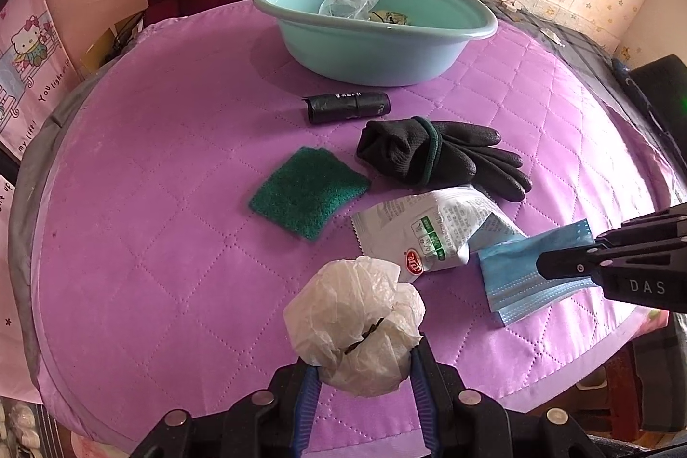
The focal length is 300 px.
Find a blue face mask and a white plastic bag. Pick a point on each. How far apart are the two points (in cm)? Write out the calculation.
Blue face mask: at (514, 285), depth ≈ 19.2 cm
White plastic bag: at (354, 322), depth ≈ 9.8 cm
Offset across the image ≈ 11.1 cm
Depth offset = 19.2 - 9.8 = 9.4 cm
Distance = √(offset across the image² + depth offset²) = √(11.1² + 9.4²) = 14.5 cm
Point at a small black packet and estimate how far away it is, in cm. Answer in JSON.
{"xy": [330, 107], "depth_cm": 23.2}
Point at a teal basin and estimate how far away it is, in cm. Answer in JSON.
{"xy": [348, 50], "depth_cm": 21.5}
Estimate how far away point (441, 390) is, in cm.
8.0
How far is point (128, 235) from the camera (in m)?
0.193
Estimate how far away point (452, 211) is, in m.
0.181
